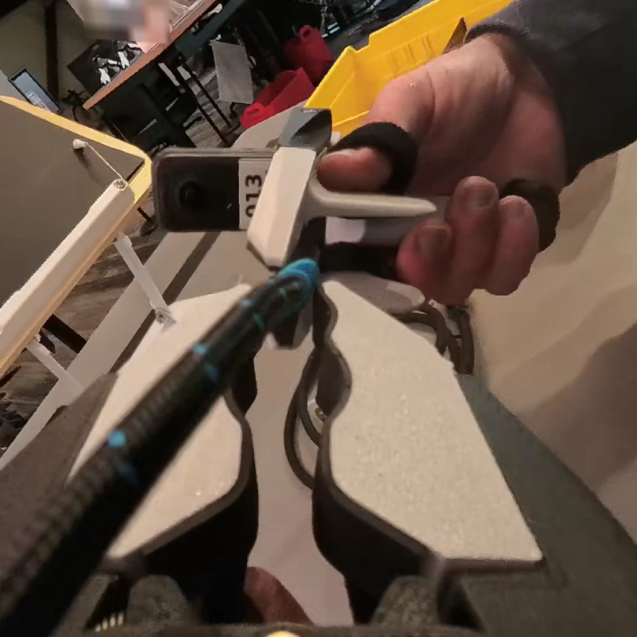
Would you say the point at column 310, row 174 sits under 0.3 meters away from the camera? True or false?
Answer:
True
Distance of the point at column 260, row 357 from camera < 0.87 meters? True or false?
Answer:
True
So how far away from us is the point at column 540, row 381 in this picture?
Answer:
0.299 meters
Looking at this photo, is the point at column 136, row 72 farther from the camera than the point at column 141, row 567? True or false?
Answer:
True
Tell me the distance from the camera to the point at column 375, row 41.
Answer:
0.604 meters
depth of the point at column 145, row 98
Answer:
2.525 meters
